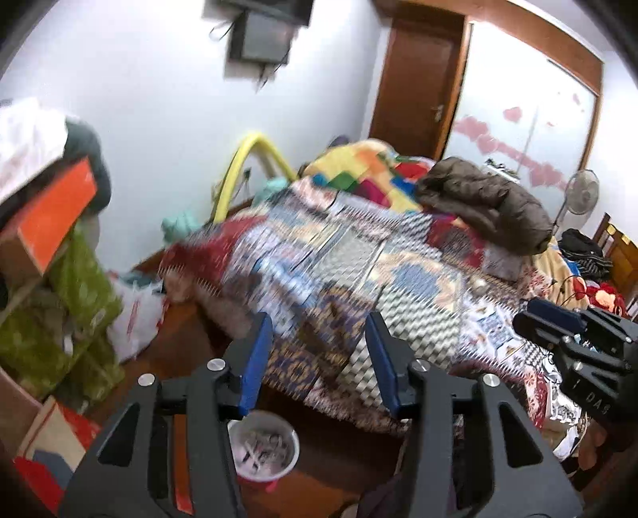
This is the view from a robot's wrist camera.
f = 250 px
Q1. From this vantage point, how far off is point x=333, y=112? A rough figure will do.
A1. 199 cm.

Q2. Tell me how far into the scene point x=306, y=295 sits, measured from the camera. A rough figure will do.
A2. 45 cm.

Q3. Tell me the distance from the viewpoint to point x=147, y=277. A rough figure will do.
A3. 93 cm.

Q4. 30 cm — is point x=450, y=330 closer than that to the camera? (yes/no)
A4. No.

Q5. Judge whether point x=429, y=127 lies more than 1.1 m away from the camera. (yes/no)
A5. Yes.

